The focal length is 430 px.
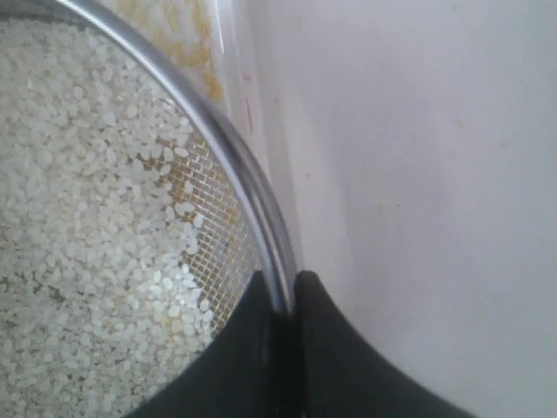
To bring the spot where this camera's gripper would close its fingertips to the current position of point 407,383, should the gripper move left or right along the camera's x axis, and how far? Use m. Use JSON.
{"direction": "right", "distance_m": 0.019}

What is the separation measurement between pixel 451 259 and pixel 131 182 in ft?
0.399

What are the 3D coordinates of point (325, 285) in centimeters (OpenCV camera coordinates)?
(1.9, 3.8, 17.3)

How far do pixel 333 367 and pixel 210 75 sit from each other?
126 millimetres

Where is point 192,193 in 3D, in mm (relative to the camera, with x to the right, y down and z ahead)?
(-28, 1, 144)

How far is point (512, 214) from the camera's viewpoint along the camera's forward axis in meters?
0.162

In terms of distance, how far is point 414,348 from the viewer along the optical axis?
0.168 meters

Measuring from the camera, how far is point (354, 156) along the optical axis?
170 millimetres

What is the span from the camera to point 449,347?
6.54 inches

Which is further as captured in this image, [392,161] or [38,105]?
[392,161]

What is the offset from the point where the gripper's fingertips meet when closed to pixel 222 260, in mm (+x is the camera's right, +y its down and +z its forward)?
(-20, -10, 23)

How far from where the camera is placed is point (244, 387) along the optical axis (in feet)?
0.219

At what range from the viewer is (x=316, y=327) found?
0.283ft

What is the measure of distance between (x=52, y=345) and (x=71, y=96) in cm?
8.5

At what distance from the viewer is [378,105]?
16.8 centimetres

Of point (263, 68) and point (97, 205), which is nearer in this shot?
point (97, 205)

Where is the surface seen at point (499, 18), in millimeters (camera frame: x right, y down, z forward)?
(82, -64, 161)

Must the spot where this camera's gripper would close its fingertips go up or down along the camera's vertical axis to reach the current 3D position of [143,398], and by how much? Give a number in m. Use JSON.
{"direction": "down", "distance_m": 0.036}

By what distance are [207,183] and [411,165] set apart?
0.080 meters

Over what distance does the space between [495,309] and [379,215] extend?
0.055 metres

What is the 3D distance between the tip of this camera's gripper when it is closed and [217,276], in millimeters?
33

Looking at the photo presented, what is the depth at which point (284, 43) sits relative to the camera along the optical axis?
173 mm

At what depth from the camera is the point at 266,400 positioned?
67 millimetres

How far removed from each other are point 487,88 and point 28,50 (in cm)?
16.3

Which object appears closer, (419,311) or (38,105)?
(38,105)
